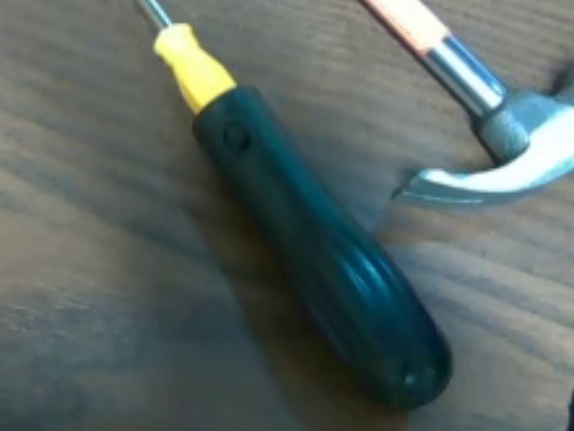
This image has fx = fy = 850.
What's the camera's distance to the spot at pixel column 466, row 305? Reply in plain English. The spot at pixel column 466, row 305 has a depth from the camera of 7.9 inches.
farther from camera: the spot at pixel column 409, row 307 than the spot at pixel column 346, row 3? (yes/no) no
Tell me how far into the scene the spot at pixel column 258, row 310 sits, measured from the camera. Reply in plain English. The estimated depth of the spot at pixel column 258, row 310 from the camera is 7.4 inches.
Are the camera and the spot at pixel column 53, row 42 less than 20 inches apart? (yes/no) yes
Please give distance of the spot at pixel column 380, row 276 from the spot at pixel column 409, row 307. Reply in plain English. The spot at pixel column 380, row 276 and the spot at pixel column 409, row 307 are 0.3 inches apart.
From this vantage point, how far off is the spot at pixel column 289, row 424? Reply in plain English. The picture puts the spot at pixel column 289, row 424 at a depth of 7.1 inches.
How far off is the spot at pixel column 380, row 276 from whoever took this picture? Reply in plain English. The spot at pixel column 380, row 276 lies at roughly 7.0 inches from the camera.
